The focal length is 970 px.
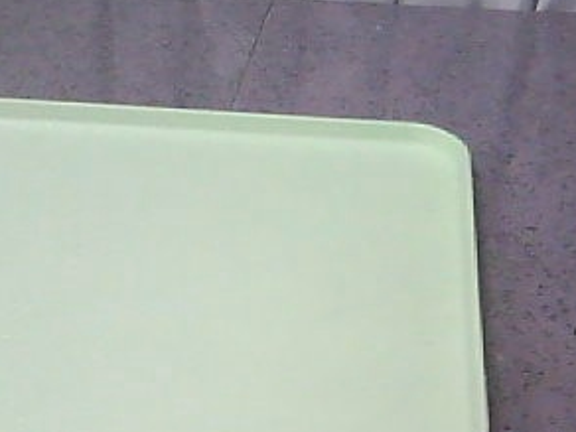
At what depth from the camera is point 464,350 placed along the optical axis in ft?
1.299

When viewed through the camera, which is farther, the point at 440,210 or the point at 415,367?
the point at 440,210

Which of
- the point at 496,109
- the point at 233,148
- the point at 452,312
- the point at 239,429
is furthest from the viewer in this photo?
the point at 496,109

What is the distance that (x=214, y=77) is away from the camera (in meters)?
0.612

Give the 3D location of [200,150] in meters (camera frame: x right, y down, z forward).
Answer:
(-0.047, -0.035, 0.531)

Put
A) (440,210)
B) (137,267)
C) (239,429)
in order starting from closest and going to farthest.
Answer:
(239,429) → (137,267) → (440,210)

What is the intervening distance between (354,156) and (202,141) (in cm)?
8.4

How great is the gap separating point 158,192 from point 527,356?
0.672ft

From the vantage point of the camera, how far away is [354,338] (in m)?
0.405

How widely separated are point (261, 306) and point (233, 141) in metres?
0.145

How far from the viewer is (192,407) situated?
0.373 metres

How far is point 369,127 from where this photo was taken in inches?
21.13

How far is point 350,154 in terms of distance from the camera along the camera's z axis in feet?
1.733

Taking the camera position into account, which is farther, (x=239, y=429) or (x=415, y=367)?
(x=415, y=367)

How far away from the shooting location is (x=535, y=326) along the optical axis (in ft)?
1.354

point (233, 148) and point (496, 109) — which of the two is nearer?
point (233, 148)

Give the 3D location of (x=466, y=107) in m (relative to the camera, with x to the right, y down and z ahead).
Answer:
(0.106, -0.064, 0.579)

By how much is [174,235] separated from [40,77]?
19.8 cm

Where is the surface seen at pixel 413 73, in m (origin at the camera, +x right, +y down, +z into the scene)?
(0.079, -0.089, 0.616)

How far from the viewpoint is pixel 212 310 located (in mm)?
420

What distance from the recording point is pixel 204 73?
617 millimetres

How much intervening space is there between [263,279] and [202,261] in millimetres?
31
